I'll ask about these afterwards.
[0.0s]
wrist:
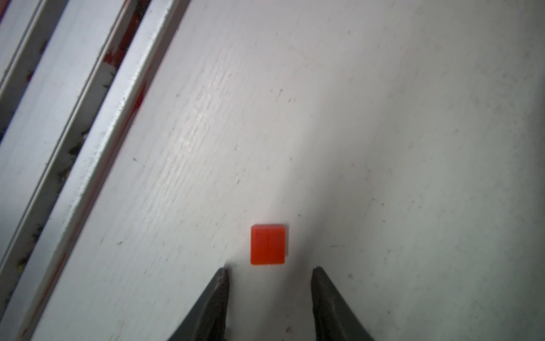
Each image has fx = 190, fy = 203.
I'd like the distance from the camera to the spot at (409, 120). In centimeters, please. 10.8 cm
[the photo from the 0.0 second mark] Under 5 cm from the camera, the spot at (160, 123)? Nope
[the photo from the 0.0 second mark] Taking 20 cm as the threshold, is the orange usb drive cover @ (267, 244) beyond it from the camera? Nope
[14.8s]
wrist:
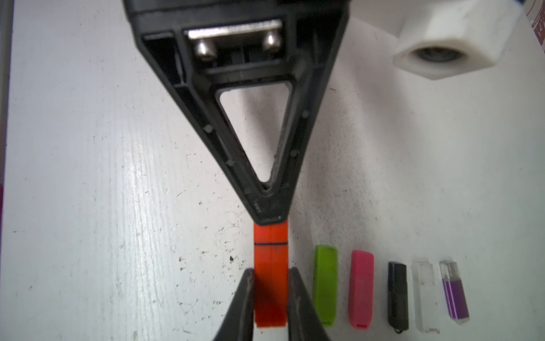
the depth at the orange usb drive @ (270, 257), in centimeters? 9.3 cm
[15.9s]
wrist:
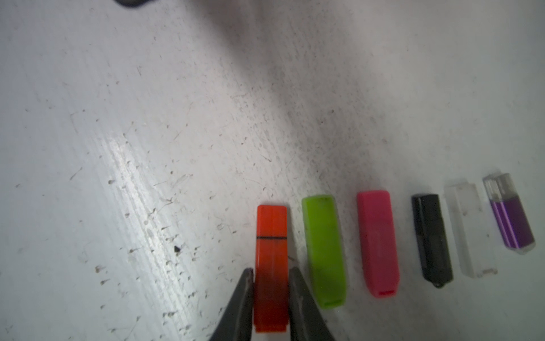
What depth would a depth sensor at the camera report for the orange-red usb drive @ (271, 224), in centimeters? 10.4 cm
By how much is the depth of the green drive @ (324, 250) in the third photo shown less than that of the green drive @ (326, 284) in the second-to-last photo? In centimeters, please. 5.4 cm
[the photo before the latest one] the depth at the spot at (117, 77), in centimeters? 17.2 cm
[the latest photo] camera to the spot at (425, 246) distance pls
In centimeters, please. 12.1 cm
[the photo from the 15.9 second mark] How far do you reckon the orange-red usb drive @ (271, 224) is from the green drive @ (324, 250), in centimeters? 3.4 cm
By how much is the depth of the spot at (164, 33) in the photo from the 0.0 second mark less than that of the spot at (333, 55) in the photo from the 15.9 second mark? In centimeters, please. 4.1 cm
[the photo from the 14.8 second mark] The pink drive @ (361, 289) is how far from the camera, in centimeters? 16.8 cm
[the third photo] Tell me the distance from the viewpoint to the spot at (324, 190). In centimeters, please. 12.2 cm
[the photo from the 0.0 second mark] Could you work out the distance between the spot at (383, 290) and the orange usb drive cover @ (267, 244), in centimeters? 7.2 cm
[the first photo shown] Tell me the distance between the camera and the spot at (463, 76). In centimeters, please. 11.1 cm
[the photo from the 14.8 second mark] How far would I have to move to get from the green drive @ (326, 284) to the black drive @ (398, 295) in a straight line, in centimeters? 7.2 cm
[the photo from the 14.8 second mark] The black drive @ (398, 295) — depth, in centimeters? 17.5 cm
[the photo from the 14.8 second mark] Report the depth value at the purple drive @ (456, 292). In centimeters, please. 18.8 cm
